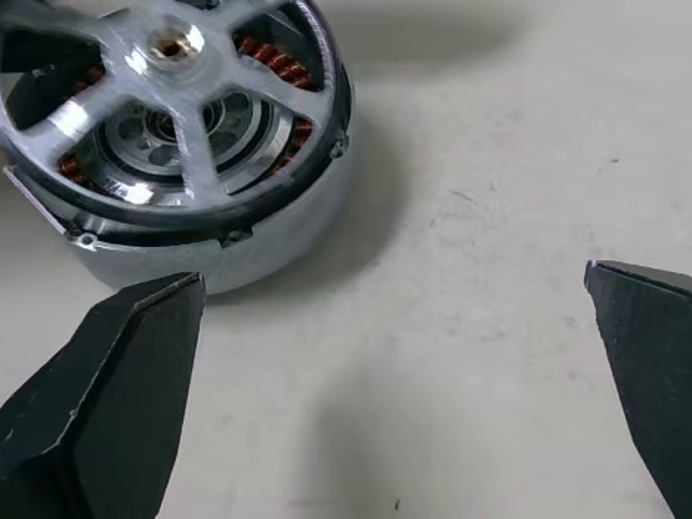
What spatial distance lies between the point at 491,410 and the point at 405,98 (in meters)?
0.104

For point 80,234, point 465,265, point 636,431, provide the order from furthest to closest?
point 465,265 > point 80,234 > point 636,431

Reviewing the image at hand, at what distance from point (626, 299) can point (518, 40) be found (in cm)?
14.3

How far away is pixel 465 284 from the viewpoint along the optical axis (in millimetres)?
161

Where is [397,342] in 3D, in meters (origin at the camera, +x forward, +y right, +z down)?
(0.152, 0.013, 0.021)

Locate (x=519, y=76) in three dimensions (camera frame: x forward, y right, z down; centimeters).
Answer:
(19.8, 6.0, -6.3)

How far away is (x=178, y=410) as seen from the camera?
0.088 meters

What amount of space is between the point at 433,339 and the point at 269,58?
0.285 feet

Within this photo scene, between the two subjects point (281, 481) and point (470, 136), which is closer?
point (281, 481)

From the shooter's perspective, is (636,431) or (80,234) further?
(80,234)

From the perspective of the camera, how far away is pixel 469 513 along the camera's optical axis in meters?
0.132

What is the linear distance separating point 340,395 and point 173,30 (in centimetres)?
9.9

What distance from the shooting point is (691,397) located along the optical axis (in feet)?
0.252

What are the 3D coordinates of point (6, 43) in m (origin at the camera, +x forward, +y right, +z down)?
(0.128, -0.079, -0.050)

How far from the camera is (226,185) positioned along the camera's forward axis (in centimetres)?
14.3

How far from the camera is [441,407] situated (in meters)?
0.144

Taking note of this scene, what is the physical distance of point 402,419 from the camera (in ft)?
0.467

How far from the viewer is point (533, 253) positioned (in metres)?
0.166

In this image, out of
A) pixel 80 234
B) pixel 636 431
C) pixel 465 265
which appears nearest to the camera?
pixel 636 431

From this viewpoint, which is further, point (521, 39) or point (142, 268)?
point (521, 39)

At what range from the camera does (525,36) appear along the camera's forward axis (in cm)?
20.7

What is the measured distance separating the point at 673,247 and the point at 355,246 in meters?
0.090
